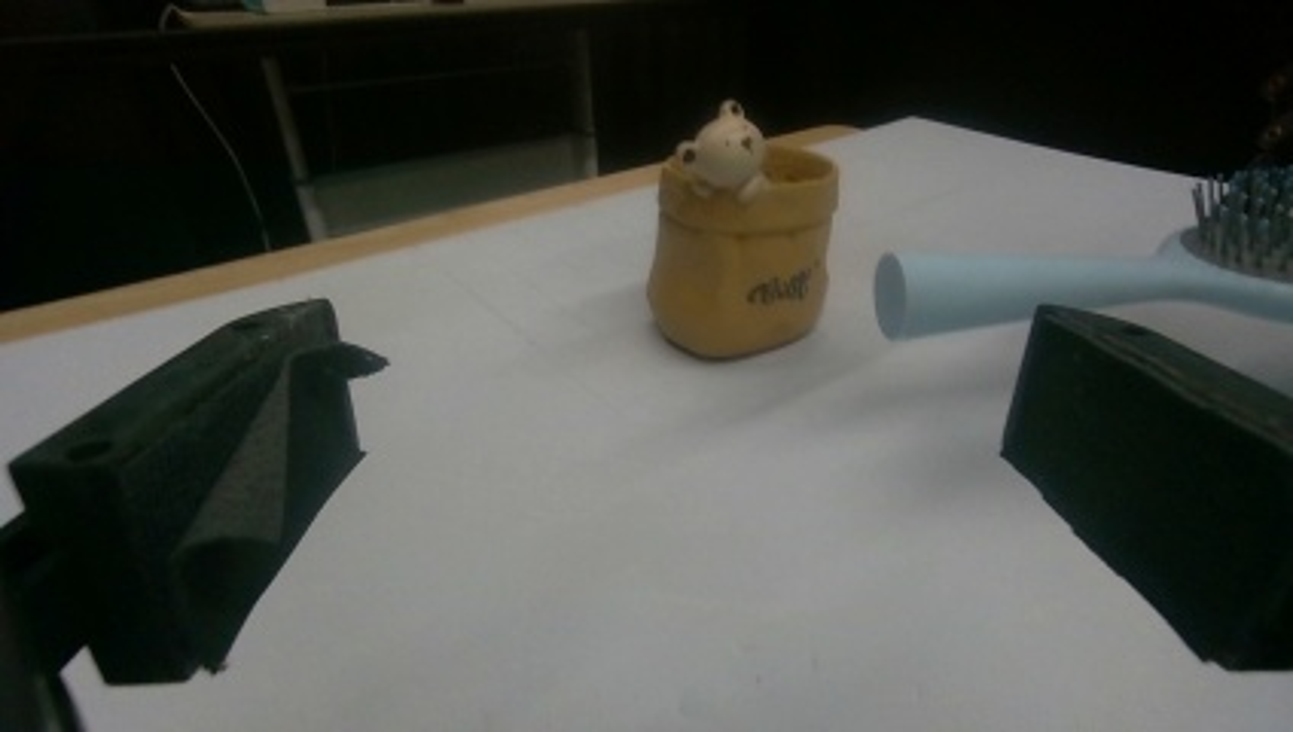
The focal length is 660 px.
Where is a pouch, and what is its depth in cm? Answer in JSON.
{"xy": [748, 257], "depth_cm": 37.3}
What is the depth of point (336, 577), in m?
0.251
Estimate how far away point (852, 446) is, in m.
0.317
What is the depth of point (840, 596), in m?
0.245
